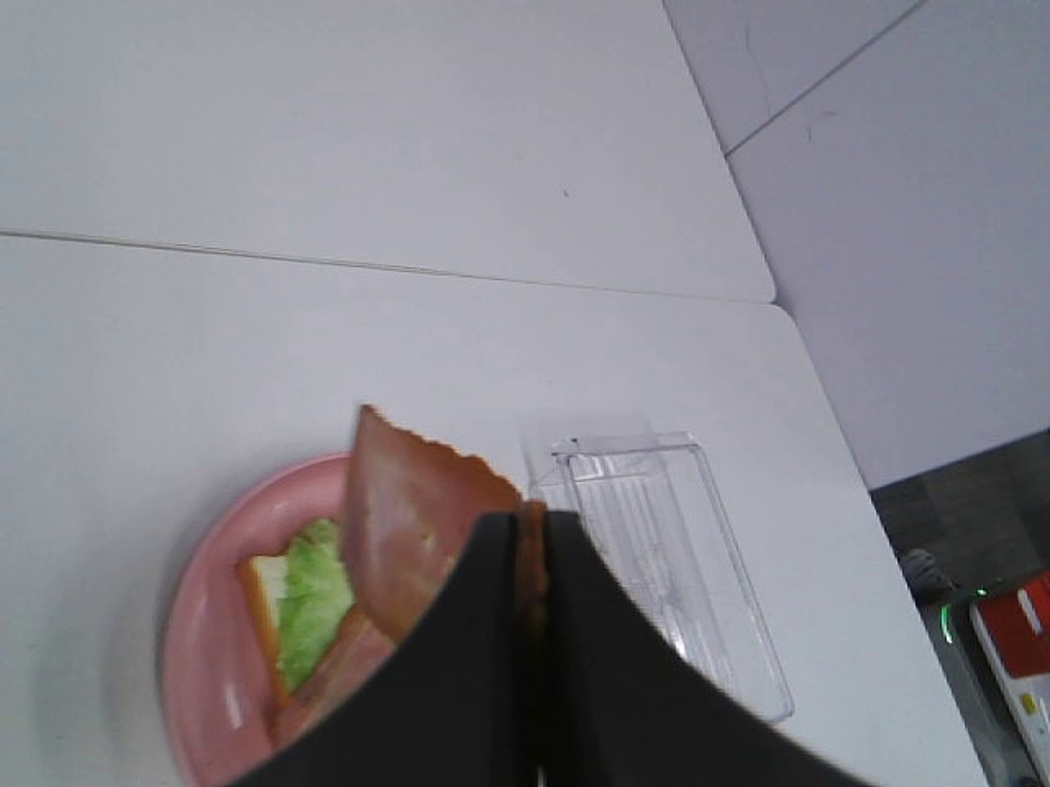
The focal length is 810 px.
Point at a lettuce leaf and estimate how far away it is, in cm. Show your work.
Pixel: (319, 597)
Opposite edges: (313, 668), (318, 519)
Size in pixels = √((318 - 313)² + (668 - 519)²) = 149 px
True size ≈ 7.3 cm
Distance = focal length · true size / size in pixels = 810 · 7.3 / 149 = 39.7 cm
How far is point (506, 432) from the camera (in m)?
0.55
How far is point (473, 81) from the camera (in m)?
0.70
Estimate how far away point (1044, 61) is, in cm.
67.6
